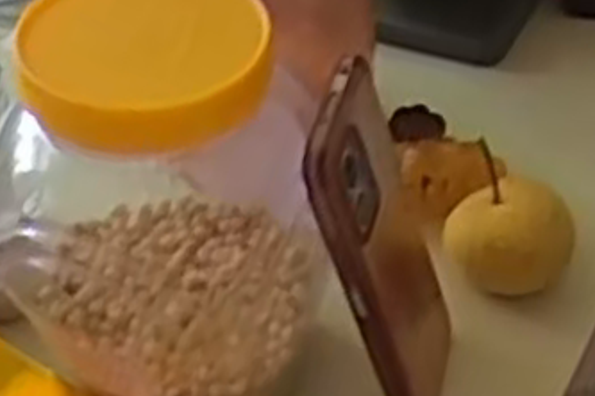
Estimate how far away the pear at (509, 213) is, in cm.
61.1
